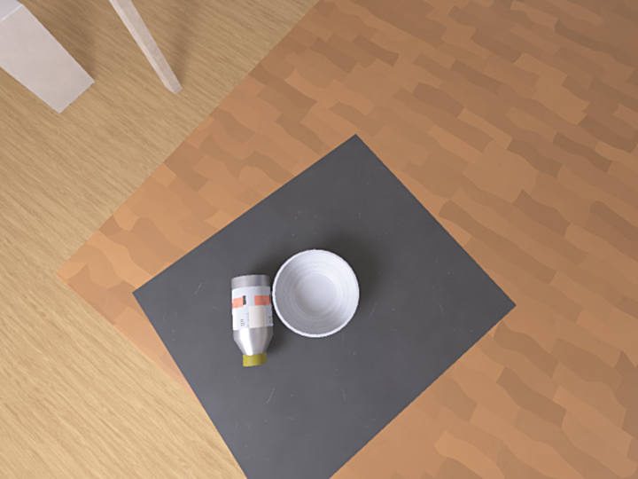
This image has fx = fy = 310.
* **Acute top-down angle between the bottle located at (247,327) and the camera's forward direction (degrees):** 6
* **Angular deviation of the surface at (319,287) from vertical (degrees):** 90
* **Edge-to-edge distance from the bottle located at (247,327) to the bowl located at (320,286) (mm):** 8
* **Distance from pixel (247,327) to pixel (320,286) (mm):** 118
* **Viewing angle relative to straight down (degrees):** 15
